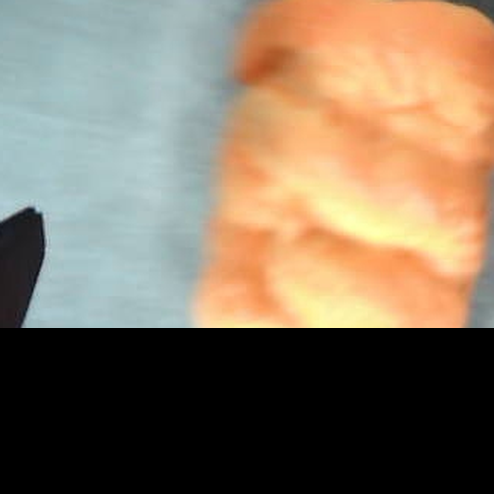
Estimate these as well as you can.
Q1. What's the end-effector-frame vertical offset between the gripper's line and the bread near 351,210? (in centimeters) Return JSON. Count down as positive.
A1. {"down_cm": -0.3}

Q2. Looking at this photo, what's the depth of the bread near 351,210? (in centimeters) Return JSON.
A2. {"result_cm": 12.3}

